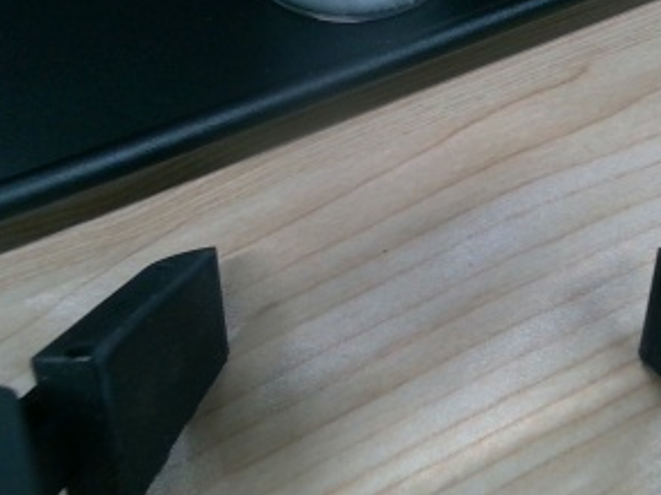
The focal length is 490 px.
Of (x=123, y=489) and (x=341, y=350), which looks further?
(x=341, y=350)

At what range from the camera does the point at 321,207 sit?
121mm

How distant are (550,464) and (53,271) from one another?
11.6 centimetres

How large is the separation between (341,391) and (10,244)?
8.6cm

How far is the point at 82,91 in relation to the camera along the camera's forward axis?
121 mm

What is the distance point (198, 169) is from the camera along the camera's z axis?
12.9cm

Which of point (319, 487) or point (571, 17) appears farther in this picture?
point (571, 17)

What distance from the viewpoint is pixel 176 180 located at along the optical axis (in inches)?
5.05

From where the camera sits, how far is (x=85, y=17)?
5.25 inches

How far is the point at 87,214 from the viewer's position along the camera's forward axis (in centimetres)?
12.6

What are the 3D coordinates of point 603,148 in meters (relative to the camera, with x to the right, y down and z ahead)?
(0.071, -0.026, 0.120)

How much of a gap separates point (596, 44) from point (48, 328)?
0.16 meters

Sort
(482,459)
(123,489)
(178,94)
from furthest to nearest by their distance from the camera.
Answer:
(178,94)
(482,459)
(123,489)

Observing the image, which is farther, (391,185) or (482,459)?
(391,185)

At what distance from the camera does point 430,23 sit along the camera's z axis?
12.3 centimetres

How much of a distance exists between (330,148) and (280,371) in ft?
0.19

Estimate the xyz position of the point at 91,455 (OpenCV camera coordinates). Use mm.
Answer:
(-30, 26, 66)

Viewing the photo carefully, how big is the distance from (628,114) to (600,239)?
0.04 m

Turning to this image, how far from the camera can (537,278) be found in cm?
10.8

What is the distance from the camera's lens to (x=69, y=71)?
4.91 inches

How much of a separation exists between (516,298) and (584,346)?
0.057 feet

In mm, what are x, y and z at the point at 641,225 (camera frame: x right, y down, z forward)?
(74, -5, 110)

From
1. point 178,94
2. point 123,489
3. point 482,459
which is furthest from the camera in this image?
point 178,94
